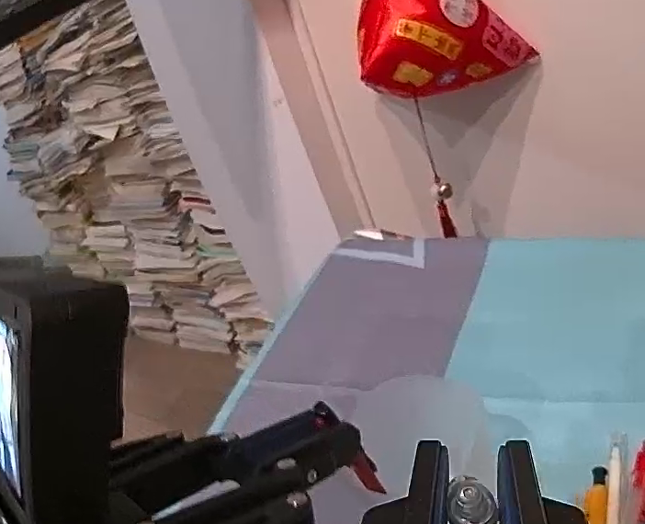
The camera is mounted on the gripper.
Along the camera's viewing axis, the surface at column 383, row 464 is 10.4 in out.
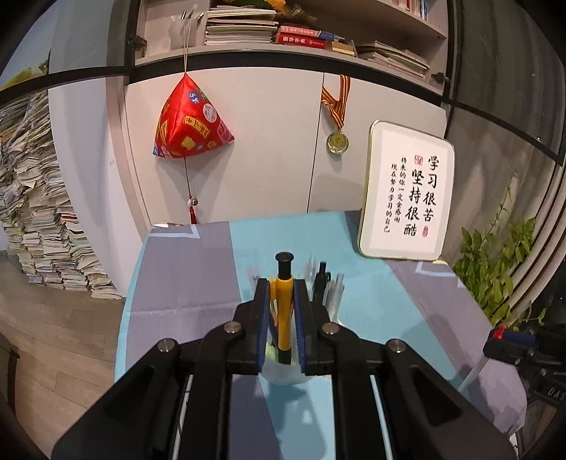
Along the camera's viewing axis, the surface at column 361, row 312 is 11.0 in out.
